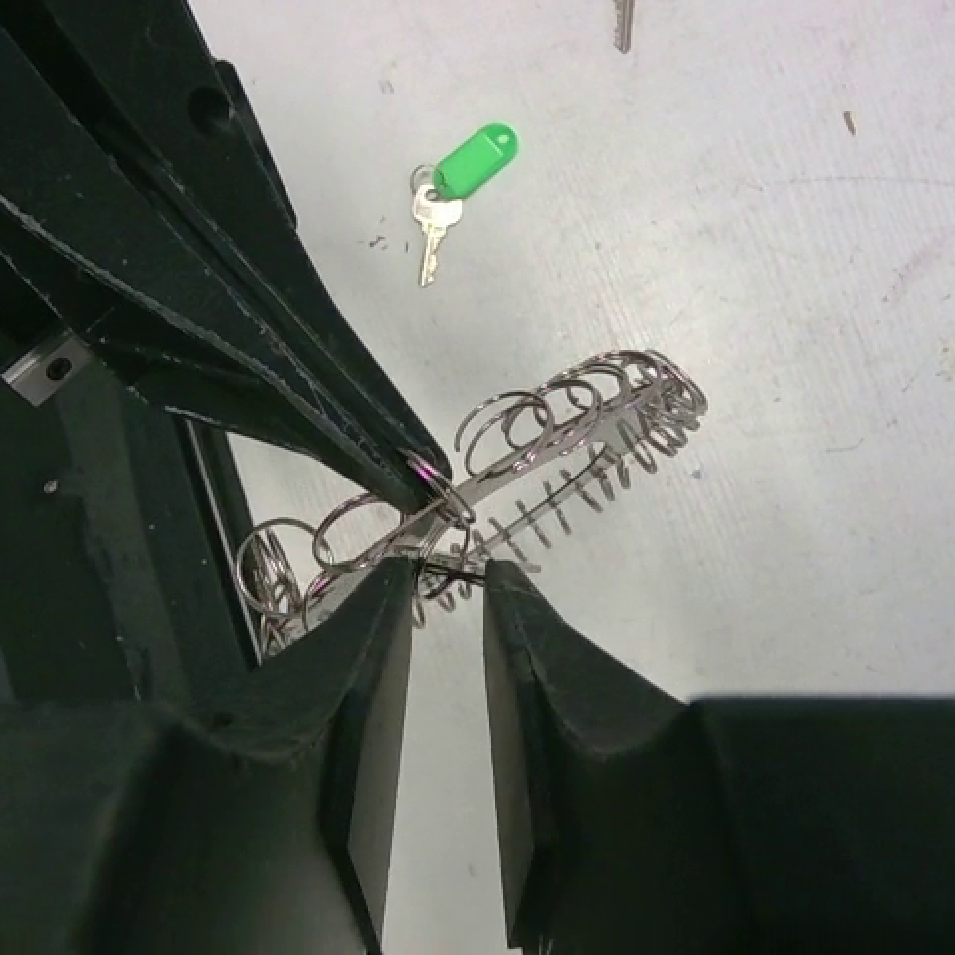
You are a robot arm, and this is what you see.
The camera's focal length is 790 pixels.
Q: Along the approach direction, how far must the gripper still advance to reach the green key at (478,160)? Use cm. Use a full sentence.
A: To be level with the green key at (478,160), the gripper must still advance 29.4 cm.
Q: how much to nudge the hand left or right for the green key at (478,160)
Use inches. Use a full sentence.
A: Taken left-right from the claw, the green key at (478,160) is located 0.4 in to the right.
